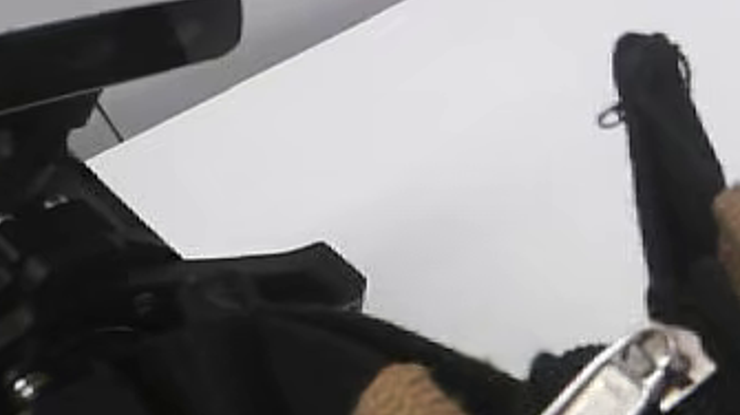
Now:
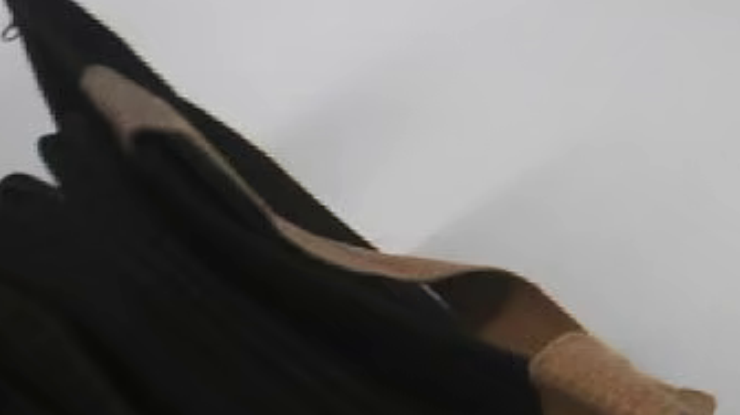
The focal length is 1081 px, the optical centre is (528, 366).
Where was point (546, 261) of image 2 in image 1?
out of view
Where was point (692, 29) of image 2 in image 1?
out of view
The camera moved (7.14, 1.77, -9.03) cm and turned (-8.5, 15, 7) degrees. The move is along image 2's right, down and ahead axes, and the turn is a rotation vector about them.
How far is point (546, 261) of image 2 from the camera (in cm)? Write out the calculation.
Same point in image 1: out of view, so can't triangulate
Depth ~ 41.6 cm
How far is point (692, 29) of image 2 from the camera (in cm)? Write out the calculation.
Same point in image 1: out of view, so can't triangulate
Depth ~ 46.2 cm
